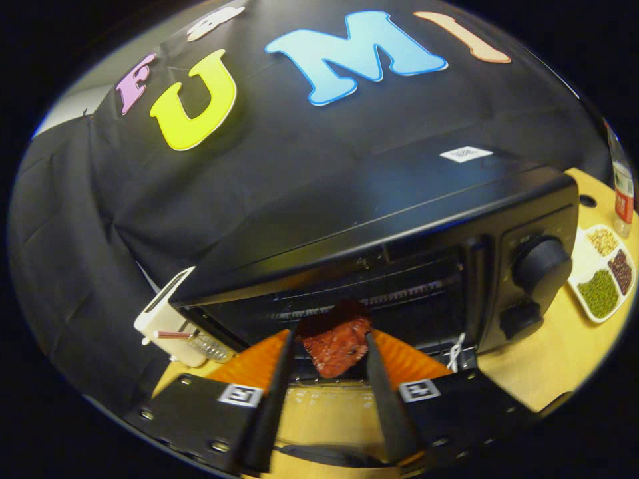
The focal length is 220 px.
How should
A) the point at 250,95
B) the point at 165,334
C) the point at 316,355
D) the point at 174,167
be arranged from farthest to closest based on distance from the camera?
the point at 174,167
the point at 250,95
the point at 165,334
the point at 316,355

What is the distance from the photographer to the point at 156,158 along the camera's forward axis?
0.446 meters

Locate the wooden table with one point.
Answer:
[553,366]

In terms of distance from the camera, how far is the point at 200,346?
30.3 centimetres

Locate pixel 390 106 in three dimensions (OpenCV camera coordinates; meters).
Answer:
(0.126, -0.272, 0.300)

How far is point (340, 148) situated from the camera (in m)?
0.361

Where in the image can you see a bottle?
[622,185]

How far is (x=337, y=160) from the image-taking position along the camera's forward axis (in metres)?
0.373

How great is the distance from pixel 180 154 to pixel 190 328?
46.7 centimetres

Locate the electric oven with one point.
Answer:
[401,266]

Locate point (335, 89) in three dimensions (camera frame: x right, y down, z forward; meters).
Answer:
(0.028, -0.317, 0.304)

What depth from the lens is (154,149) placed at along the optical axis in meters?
0.435

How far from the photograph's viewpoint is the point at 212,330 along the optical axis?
0.183m

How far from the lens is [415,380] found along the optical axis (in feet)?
0.215

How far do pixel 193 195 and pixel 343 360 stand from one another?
544 mm

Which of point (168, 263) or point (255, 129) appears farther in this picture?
point (168, 263)

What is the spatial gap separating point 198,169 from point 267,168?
0.195m

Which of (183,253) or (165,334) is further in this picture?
(183,253)

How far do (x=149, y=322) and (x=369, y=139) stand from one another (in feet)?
1.708

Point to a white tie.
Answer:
(457, 346)

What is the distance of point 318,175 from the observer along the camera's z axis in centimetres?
39.6
